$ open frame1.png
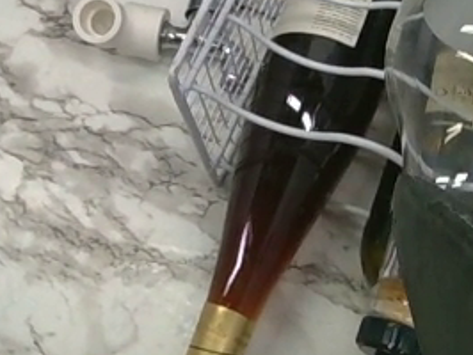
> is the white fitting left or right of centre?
Left.
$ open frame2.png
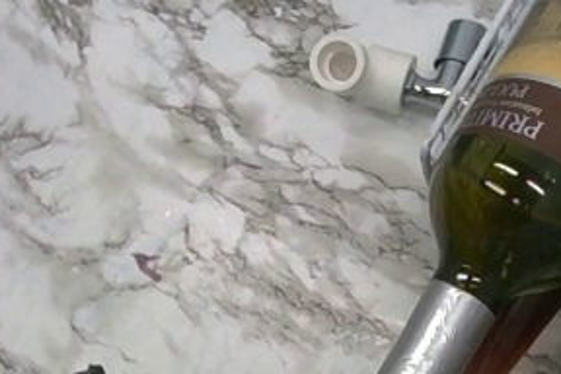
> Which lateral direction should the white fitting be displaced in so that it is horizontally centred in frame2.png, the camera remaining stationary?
Left.
